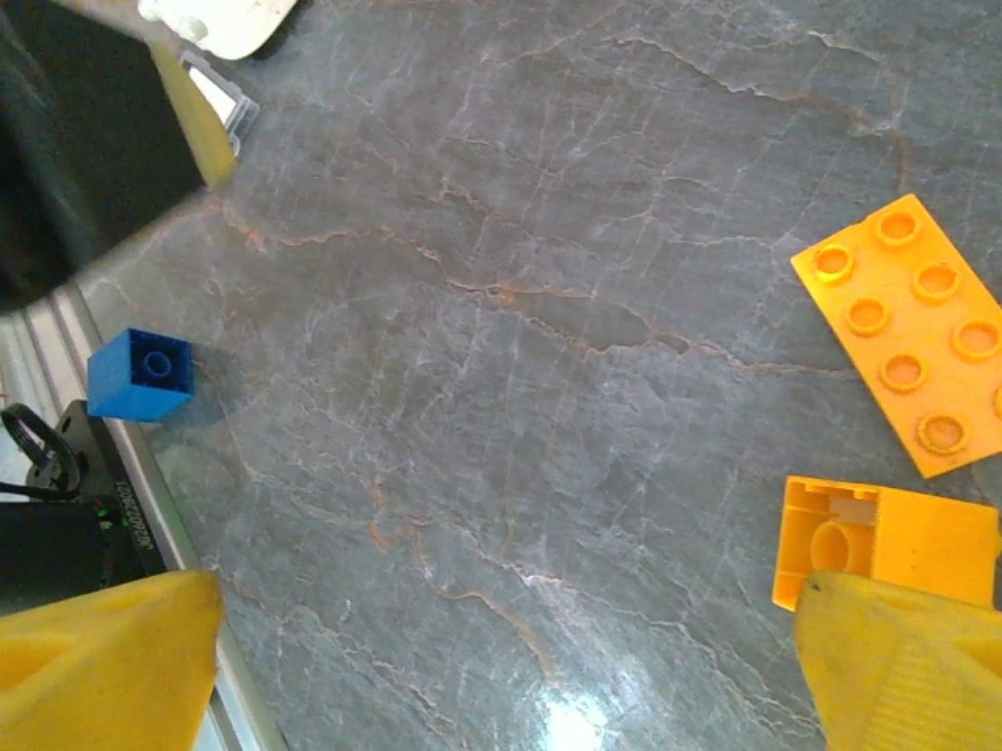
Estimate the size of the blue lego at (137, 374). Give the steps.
True size ≈ 4.9 cm
Edge pixels: (89, 370), (192, 380)
Size in pixels = √((192 − 89)² + (380 − 370)²) = 103 px
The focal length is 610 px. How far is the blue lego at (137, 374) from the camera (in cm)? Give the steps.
Distance = focal length × true size / size in pixels = 610 × 4.9 / 103 = 29.0 cm
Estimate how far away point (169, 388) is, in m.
0.300
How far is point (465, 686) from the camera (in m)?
0.198
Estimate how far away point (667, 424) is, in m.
0.181
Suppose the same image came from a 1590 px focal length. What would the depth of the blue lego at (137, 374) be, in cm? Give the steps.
Distance = focal length × true size / size in pixels = 1590 × 4.9 / 103 = 75.6 cm
